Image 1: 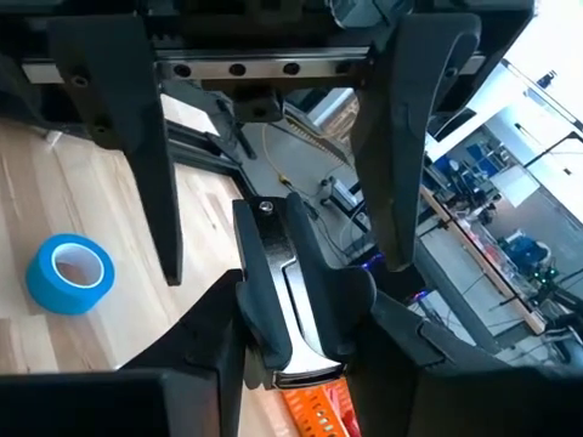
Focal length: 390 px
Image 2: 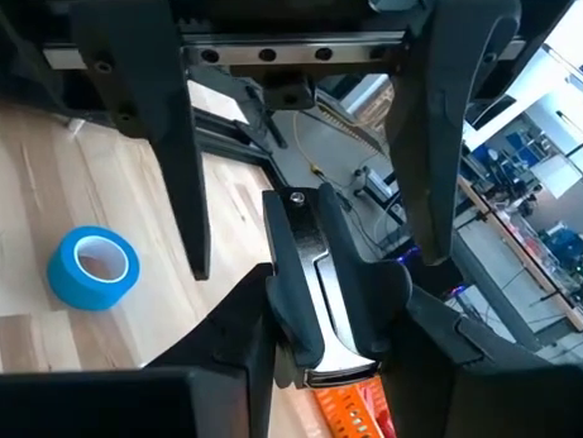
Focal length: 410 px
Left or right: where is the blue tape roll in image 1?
Left
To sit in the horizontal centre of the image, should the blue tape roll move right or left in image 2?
Right
